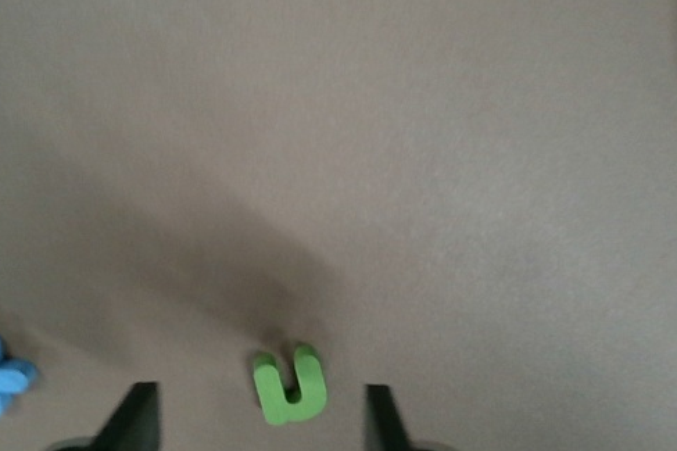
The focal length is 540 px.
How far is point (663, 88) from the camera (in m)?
0.173
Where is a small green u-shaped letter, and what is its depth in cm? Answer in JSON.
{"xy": [297, 405], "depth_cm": 18.3}
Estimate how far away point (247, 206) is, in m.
0.175
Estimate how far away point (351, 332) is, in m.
0.188
